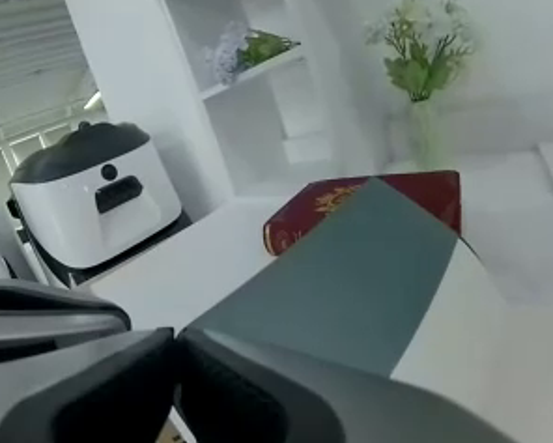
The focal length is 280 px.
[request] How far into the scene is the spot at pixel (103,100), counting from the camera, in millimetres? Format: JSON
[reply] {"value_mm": 1321}
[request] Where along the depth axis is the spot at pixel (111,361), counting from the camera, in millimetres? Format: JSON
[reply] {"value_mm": 70}
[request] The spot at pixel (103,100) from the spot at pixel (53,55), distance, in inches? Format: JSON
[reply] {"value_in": 96.0}
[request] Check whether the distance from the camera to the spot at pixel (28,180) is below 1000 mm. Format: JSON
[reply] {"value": true}
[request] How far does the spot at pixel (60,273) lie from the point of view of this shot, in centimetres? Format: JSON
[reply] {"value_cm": 71.2}
